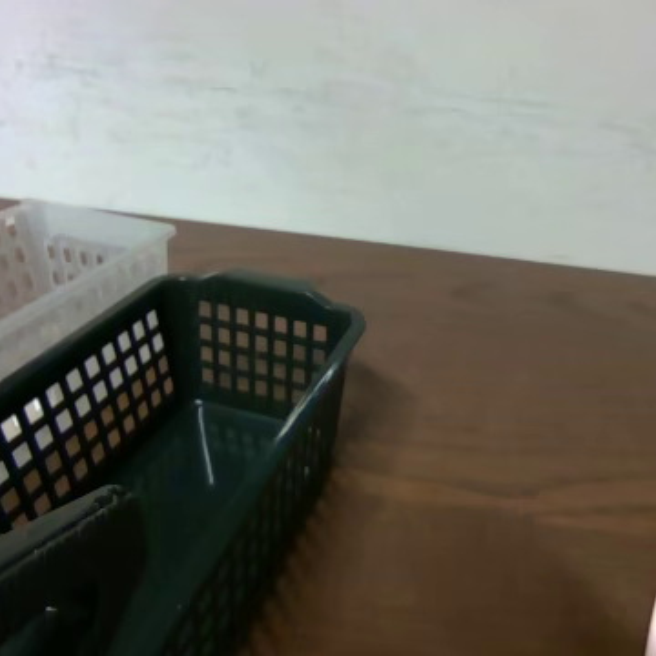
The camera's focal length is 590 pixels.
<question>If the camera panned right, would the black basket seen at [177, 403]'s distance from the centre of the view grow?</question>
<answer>Yes.</answer>
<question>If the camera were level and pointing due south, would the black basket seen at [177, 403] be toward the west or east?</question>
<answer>East.</answer>
